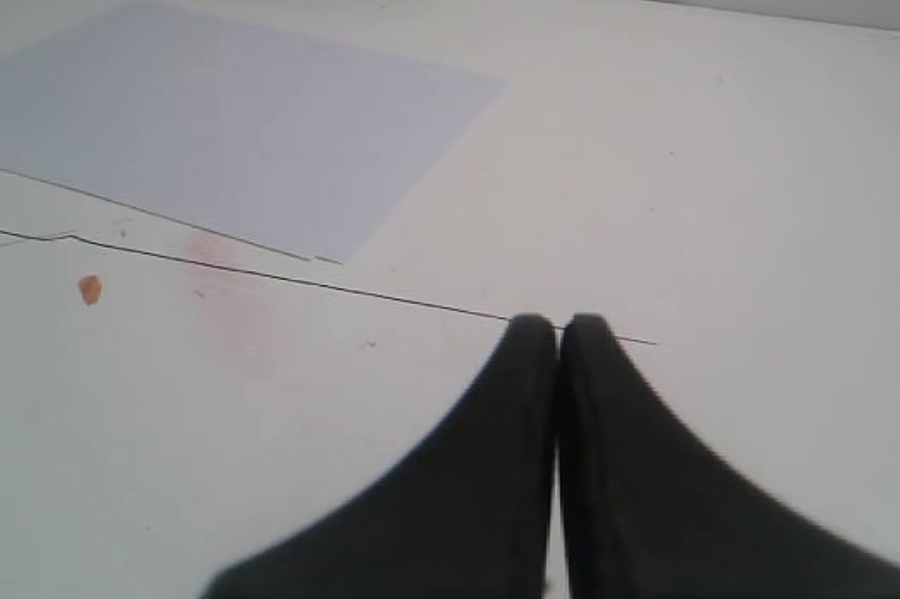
The distance separating the paper at column 224, row 116 from the fingertips is 43.9 centimetres.
